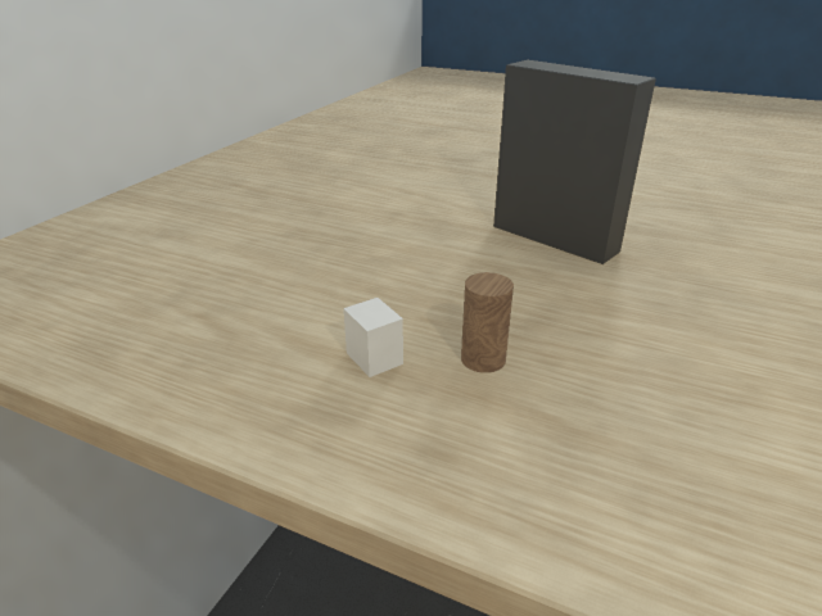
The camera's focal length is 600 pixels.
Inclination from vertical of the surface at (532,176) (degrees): 0
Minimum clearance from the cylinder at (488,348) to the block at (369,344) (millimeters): 42
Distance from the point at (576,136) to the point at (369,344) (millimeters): 276
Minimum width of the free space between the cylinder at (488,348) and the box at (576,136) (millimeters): 177
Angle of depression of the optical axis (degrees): 32
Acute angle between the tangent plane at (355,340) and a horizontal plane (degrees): 90
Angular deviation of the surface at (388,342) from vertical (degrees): 0
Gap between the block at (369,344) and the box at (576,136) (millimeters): 229
